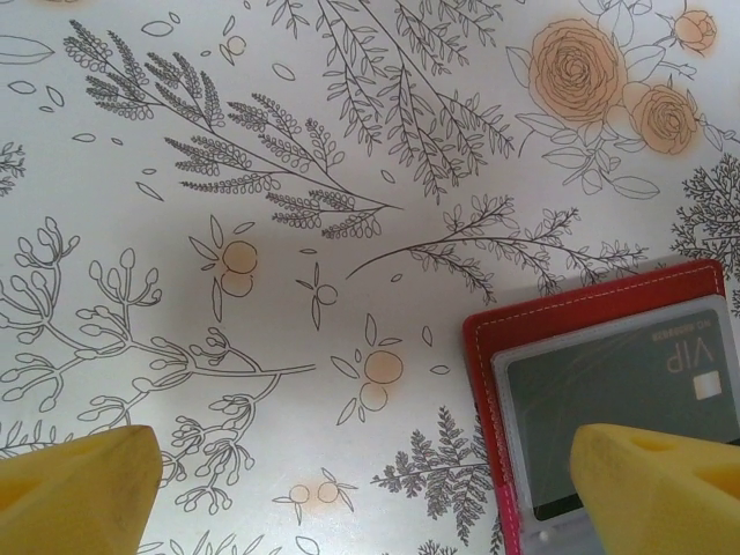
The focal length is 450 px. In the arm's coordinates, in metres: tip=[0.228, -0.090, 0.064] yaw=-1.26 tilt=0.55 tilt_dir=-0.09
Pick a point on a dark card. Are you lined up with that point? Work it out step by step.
Dark card: pixel (630, 387)
Going straight down, the gripper lands at: (343, 393)
Error right in the image: about 0.099 m
Error up in the image: about -0.003 m
Image right, in the arm's axes = (cos(yaw), sin(yaw)) = (cos(-1.26), sin(-1.26)) = (0.306, -0.952)
Image up, in the arm's axes = (-sin(yaw), cos(yaw)) = (0.952, 0.306)
Move = error right * image right + error up * image up = 0.099 * (0.306, -0.952) + (-0.003) * (0.952, 0.306) = (0.027, -0.095) m
New position = tip + move = (0.228, -0.090) + (0.027, -0.095) = (0.255, -0.185) m
Length of the move = sqrt(0.027^2 + (-0.095)^2) = 0.099 m
Lined up (within 0.02 m)? 0.099 >= 0.02, so no
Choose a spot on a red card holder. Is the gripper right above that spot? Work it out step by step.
Red card holder: pixel (601, 306)
Going straight down, the gripper lands at: (343, 393)
Error right in the image: about 0.089 m
Error up in the image: about 0.026 m
Image right, in the arm's axes = (cos(yaw), sin(yaw)) = (cos(-1.26), sin(-1.26)) = (0.306, -0.952)
Image up, in the arm's axes = (-sin(yaw), cos(yaw)) = (0.952, 0.306)
Move = error right * image right + error up * image up = 0.089 * (0.306, -0.952) + 0.026 * (0.952, 0.306) = (0.052, -0.077) m
New position = tip + move = (0.228, -0.090) + (0.052, -0.077) = (0.280, -0.167) m
Length of the move = sqrt(0.052^2 + (-0.077)^2) = 0.093 m
Lined up (within 0.02 m)? 0.093 >= 0.02, so no
